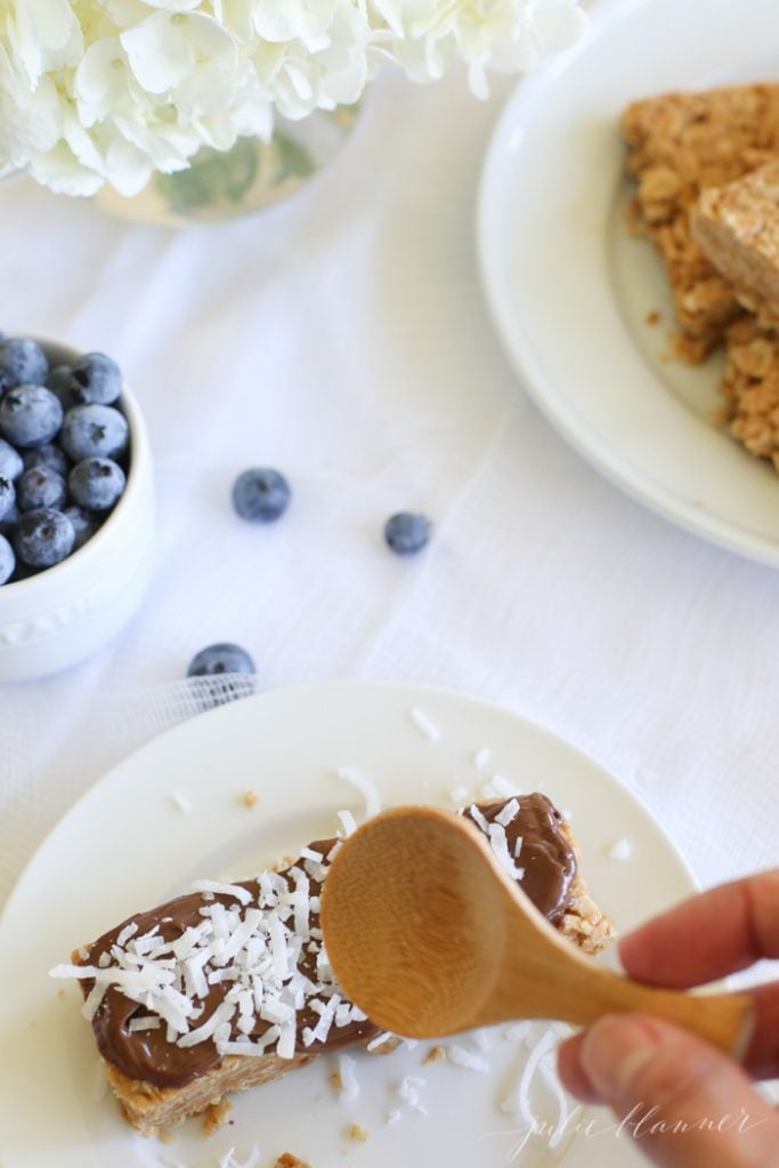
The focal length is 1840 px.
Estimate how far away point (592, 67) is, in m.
0.594
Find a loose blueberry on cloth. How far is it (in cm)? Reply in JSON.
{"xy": [220, 662], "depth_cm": 50.8}
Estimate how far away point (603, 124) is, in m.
0.589
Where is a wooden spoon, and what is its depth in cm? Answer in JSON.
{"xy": [472, 940], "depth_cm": 39.5}
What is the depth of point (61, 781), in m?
0.499
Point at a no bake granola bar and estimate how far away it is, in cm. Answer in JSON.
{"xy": [268, 972], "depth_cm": 43.0}
